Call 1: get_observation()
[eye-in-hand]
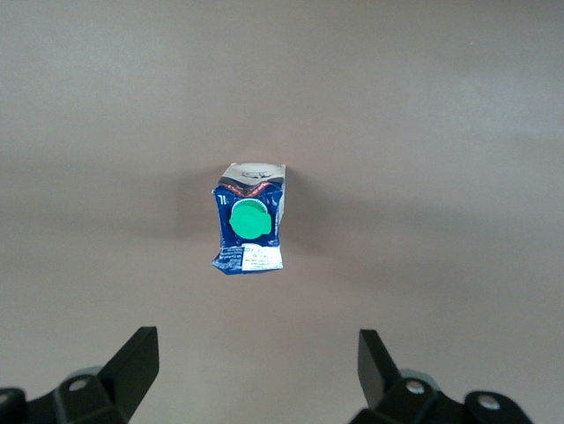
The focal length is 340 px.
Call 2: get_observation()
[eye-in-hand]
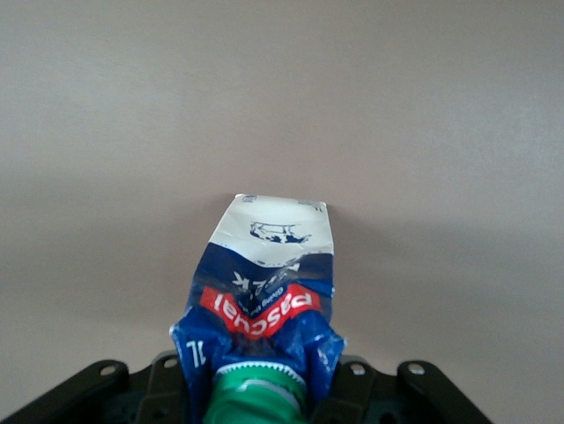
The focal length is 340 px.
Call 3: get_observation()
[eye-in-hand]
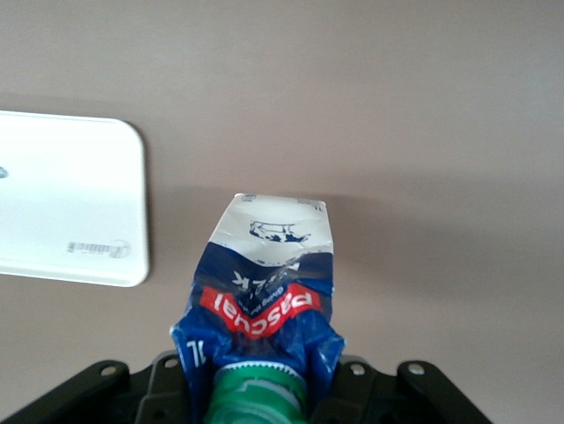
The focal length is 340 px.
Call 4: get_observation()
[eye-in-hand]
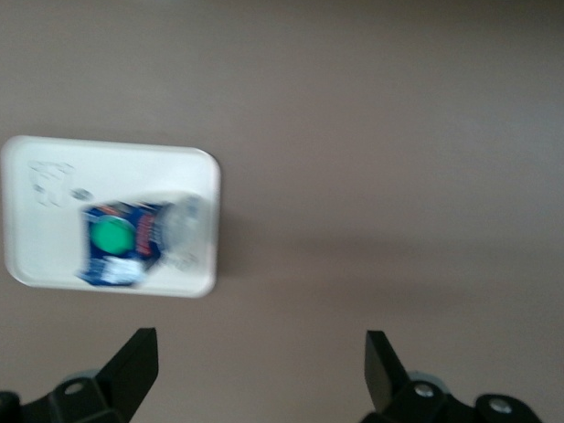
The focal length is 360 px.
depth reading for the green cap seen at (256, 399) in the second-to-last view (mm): 92
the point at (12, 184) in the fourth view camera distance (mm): 523
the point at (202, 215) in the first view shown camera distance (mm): 479
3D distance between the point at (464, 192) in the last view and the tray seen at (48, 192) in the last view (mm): 615
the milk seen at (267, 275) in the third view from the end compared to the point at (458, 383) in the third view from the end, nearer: milk seen at (267, 275) in the third view from the end
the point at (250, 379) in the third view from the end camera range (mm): 96
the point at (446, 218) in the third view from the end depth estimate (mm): 300
